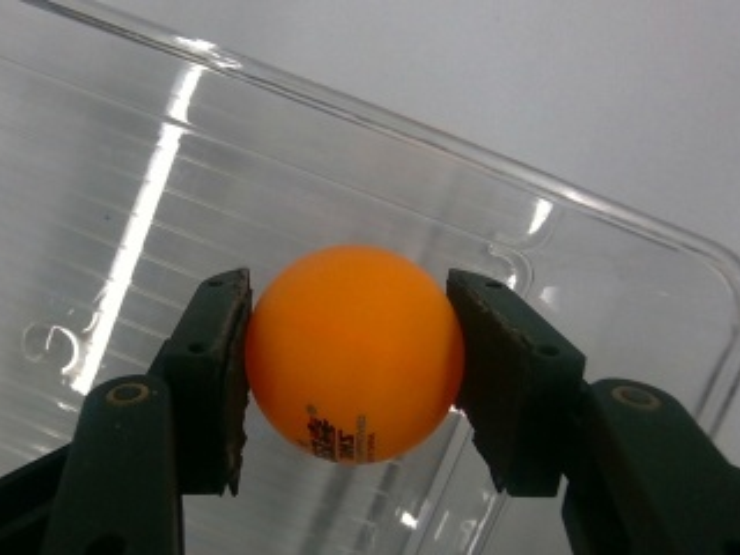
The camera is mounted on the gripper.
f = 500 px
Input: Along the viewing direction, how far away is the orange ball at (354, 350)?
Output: Close to 70 millimeters.
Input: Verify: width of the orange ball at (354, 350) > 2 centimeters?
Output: yes
